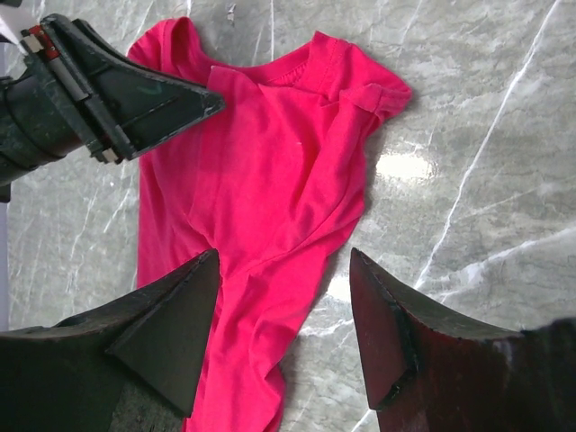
Does the red cloth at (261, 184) appear on the left or right relative to the tool tip? Reply in plain English.
=> The lateral correction needed for the red cloth is to the left.
I'd like the distance from the camera to the red cloth. Reply in plain English.
=> The red cloth sits 11.5 inches from the camera.
